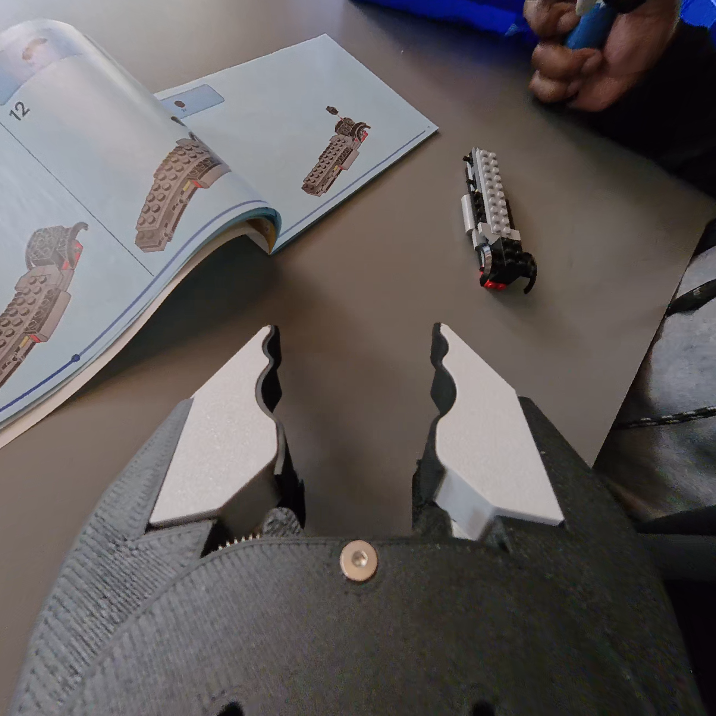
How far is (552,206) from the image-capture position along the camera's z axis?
0.262 m

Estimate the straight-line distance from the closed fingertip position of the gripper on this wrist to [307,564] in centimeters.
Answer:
11.5

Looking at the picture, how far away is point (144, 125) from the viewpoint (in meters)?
0.132

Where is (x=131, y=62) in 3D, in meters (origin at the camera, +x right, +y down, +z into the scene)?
(-0.144, -0.188, 0.191)

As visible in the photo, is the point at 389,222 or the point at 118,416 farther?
the point at 389,222

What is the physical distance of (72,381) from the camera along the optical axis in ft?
0.411

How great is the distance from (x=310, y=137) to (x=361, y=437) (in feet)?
0.676

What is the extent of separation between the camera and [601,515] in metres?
0.061

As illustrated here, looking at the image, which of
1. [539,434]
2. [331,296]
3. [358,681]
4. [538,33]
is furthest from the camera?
[538,33]

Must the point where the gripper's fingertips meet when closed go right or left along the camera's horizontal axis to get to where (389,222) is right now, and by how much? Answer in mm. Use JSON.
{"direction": "right", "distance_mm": 21}

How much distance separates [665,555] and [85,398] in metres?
0.312

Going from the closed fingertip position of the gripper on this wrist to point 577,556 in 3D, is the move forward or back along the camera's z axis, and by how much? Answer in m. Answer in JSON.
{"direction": "back", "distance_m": 0.098}

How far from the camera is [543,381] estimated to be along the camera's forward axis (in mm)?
195

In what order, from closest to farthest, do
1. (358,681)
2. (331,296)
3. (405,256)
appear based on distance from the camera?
1. (358,681)
2. (331,296)
3. (405,256)

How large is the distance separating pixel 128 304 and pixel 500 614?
158mm

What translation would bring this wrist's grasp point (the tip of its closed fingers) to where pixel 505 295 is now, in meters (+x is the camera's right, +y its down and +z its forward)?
(0.104, -0.028, 0.059)

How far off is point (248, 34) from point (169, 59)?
7.1 cm

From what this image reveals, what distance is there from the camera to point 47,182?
0.129 metres

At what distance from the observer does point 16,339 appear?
12.4 centimetres

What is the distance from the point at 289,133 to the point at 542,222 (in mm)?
209

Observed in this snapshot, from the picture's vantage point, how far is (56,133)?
0.419 feet

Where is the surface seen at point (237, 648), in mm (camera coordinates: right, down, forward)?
(-17, 40, 41)

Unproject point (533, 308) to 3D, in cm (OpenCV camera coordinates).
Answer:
(12.6, -3.6, 21.4)

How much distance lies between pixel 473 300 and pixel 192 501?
0.192m

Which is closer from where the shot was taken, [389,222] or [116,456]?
[116,456]

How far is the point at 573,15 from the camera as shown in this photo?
0.252 meters
